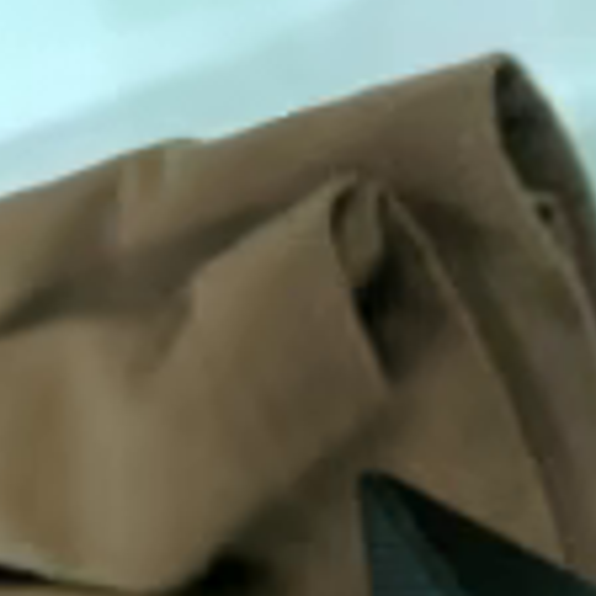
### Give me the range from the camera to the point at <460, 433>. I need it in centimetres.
20.1 cm from the camera.

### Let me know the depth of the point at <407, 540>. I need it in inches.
Its depth is about 7.0 in.

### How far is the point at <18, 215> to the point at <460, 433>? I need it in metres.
Roughly 0.096 m in a straight line.

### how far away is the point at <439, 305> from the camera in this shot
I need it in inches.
The depth is 7.8 in.

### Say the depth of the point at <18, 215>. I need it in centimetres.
Depth: 23.6 cm.

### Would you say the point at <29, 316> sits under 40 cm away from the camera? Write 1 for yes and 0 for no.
1

